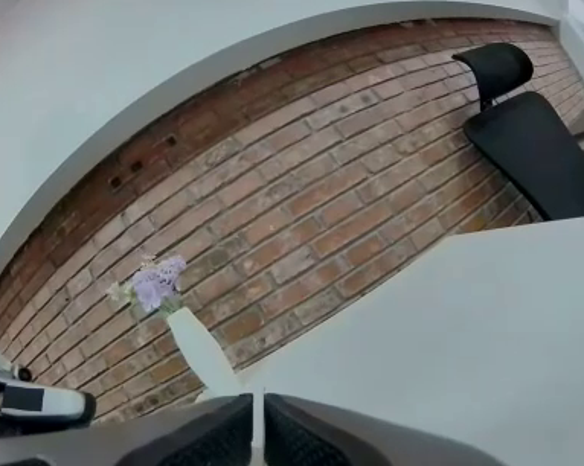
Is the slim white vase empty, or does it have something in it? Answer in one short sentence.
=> The white vase has flowers in it.
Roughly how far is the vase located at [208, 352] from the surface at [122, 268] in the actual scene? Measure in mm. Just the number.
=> 356
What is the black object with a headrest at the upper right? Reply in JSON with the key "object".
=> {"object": "office chair"}
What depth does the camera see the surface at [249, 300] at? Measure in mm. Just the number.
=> 544
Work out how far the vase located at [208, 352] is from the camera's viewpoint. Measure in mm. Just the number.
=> 396
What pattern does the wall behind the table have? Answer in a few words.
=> rows of bricks
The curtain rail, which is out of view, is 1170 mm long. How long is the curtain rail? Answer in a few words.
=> 1170 mm
